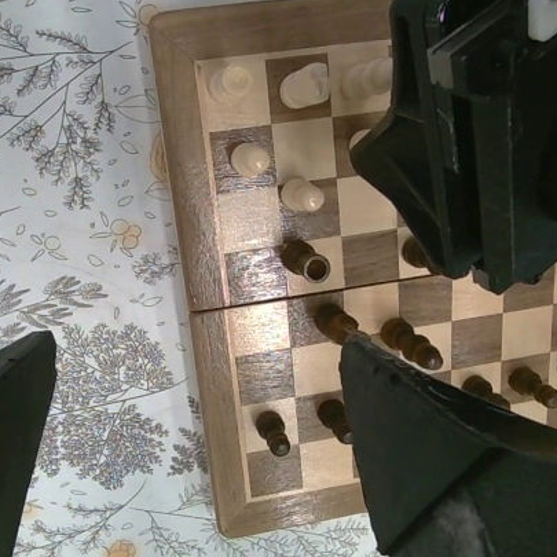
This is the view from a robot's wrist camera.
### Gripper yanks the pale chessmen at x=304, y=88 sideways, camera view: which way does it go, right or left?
left

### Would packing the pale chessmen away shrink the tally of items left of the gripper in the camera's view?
no

